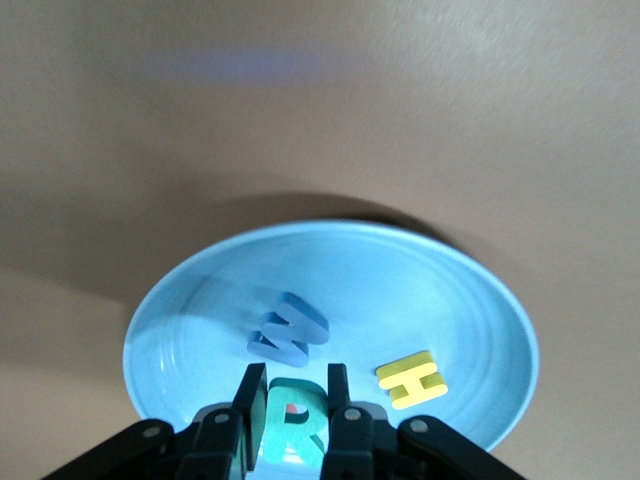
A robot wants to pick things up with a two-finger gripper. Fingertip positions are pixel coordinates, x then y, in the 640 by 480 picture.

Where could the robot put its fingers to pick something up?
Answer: [[241, 304], [333, 352]]

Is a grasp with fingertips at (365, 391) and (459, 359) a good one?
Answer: Yes

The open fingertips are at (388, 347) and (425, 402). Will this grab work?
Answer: Yes

